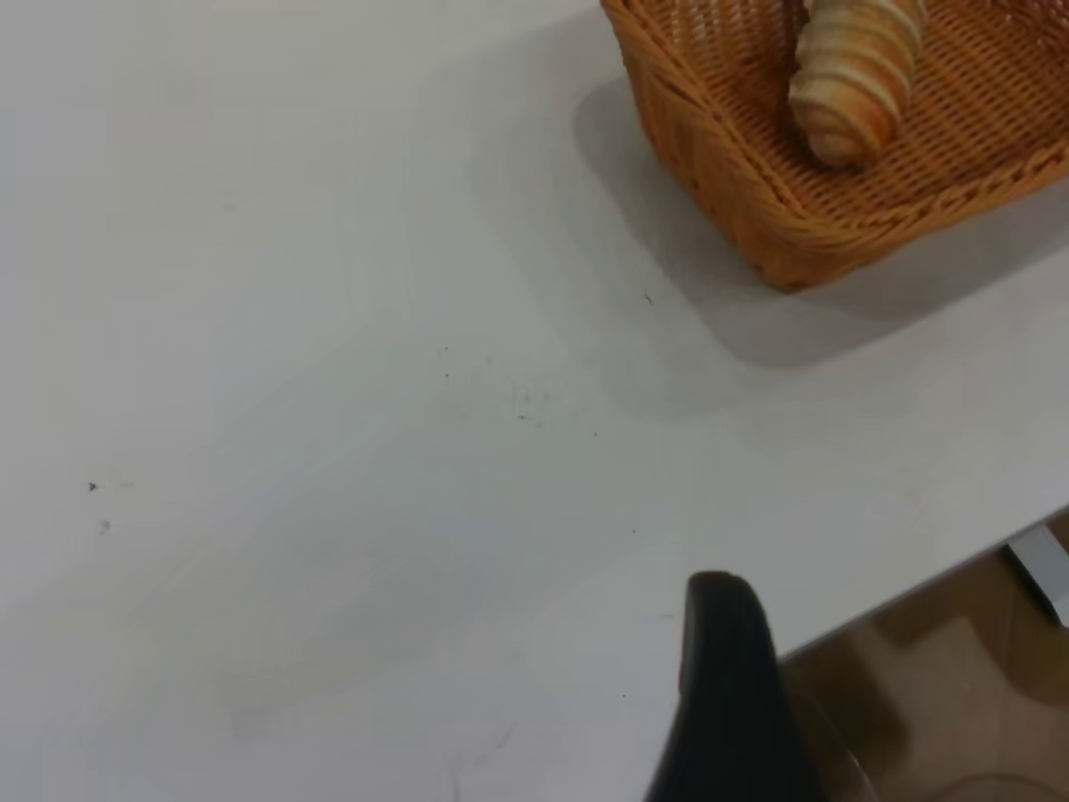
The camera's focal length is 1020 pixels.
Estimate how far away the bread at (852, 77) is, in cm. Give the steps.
Physical size ≈ 5.6 cm
Edges: (799, 68), (913, 89)
Size in pixels = sqrt((913 - 799)^2 + (89 - 68)^2) = 116 px
Depth = focal length * physical size / size in pixels = 1020 * 5.6 / 116 = 49.2 cm
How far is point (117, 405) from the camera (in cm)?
47.5
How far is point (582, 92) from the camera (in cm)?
56.7
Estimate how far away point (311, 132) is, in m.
0.552
